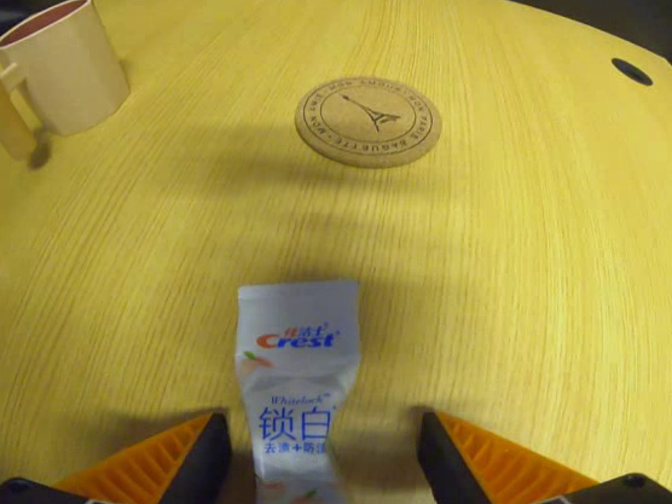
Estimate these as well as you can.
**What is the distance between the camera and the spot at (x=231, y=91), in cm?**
25.1 cm.

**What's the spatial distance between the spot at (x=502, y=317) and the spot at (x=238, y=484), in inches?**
5.6 in.

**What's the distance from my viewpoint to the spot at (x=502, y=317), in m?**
0.168 m.

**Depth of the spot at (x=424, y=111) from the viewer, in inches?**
9.4 in.

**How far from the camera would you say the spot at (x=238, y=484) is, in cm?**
12.7 cm.

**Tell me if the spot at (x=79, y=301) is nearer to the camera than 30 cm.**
Yep.

